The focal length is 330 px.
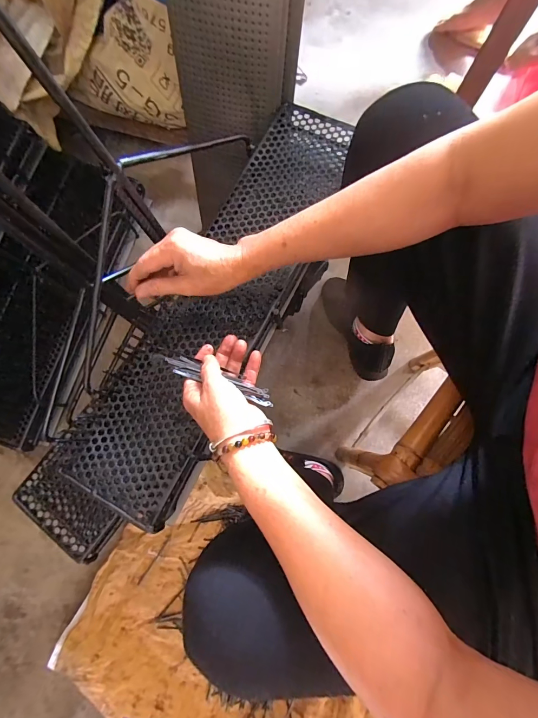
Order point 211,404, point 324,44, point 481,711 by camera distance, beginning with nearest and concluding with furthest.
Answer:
point 481,711
point 211,404
point 324,44

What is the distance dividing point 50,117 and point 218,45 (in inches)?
24.26

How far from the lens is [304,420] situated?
0.746m

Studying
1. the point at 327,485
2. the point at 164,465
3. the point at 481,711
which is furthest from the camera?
the point at 327,485

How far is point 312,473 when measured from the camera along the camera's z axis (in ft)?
2.001

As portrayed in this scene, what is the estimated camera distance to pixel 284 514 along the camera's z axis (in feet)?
0.868

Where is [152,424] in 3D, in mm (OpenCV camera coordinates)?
(-143, 81, 411)

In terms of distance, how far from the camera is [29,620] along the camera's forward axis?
26.94 inches

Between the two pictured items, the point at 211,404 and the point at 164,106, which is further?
the point at 164,106

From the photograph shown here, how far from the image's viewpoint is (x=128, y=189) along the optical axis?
13.13 inches

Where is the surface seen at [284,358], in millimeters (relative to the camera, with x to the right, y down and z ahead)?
(37, -1, 777)

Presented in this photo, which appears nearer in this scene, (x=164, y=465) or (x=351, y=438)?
(x=164, y=465)

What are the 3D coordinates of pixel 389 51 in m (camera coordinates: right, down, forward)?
(0.350, -0.894, 0.972)

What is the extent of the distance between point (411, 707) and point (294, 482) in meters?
0.151

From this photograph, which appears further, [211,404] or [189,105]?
[189,105]

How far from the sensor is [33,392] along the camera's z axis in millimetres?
670

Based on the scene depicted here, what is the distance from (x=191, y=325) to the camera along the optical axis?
0.436 meters

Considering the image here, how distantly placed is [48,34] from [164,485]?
843mm

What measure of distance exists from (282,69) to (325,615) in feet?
2.087

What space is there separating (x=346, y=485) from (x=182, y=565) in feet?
1.247

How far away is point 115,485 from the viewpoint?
39.7cm

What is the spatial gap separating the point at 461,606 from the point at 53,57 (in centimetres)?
109.1

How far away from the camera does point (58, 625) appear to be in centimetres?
69.0
